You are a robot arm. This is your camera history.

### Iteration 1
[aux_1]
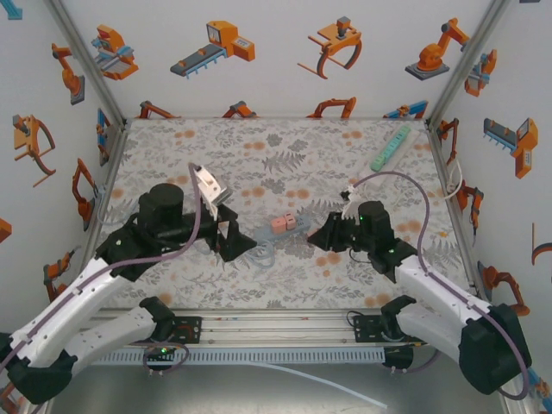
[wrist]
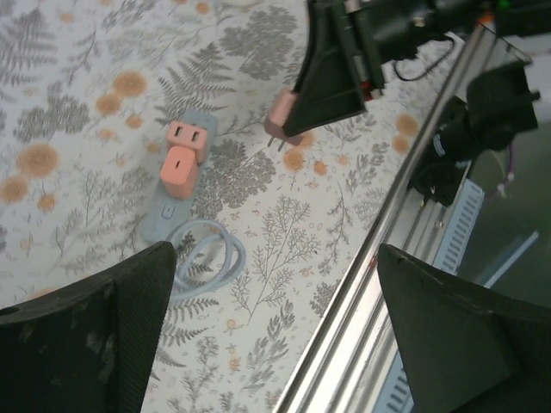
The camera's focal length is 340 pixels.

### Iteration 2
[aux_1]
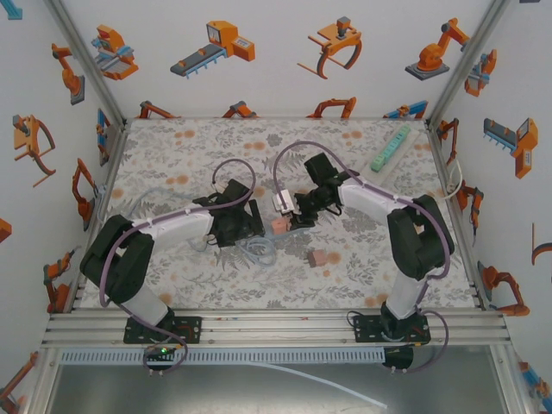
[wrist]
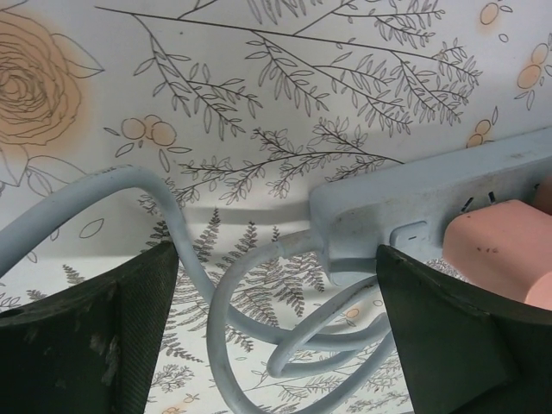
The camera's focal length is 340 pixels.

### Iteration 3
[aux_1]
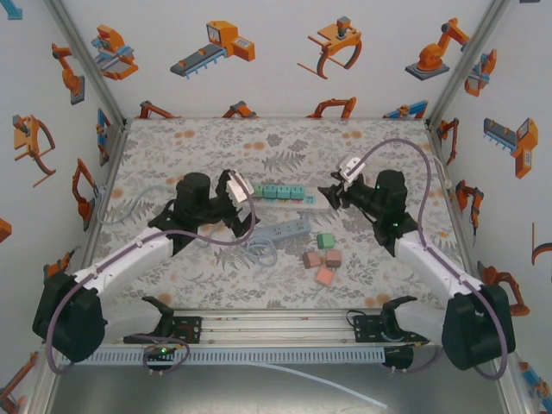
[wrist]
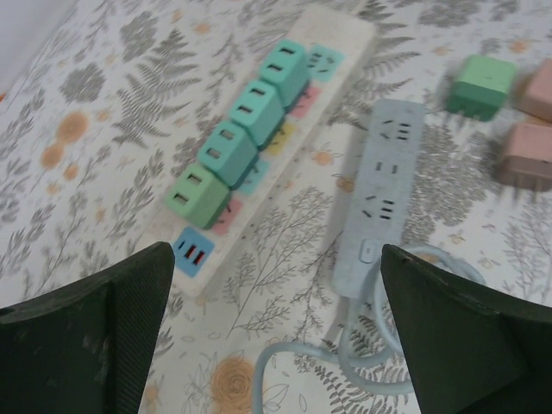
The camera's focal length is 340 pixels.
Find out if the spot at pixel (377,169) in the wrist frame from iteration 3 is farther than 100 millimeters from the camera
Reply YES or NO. YES
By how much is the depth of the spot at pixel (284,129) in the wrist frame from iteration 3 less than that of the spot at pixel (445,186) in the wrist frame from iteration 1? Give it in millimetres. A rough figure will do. 192 millimeters
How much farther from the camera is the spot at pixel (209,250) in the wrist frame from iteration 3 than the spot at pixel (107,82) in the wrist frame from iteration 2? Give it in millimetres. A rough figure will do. 173 millimeters
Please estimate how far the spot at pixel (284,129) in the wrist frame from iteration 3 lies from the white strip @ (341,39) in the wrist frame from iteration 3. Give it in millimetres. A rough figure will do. 106 millimeters
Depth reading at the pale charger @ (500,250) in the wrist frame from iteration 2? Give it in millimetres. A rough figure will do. 128 millimeters
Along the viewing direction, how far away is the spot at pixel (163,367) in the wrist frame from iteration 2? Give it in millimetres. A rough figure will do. 191 millimeters
